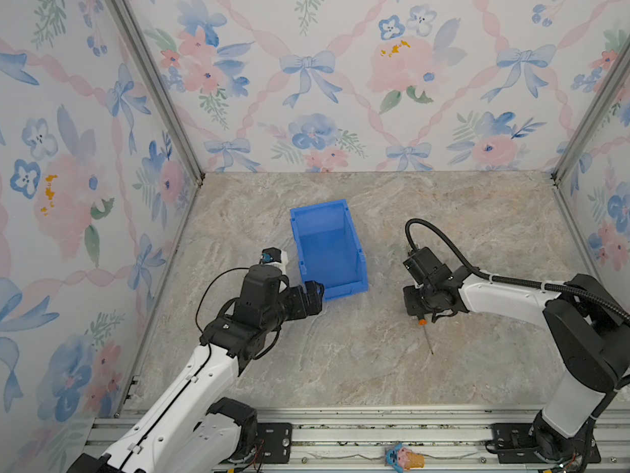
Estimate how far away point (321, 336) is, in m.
0.897
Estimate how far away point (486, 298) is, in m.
0.622
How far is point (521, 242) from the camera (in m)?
1.066
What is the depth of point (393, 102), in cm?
106.1
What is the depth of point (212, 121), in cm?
110.5
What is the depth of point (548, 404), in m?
0.632
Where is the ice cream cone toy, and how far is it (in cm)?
(402, 459), 71.1 cm
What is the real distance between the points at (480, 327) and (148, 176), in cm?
92.5
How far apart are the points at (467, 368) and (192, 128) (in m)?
0.989
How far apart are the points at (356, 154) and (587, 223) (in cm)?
72.2
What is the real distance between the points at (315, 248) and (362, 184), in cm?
27.4
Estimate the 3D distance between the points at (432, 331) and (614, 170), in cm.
65.4
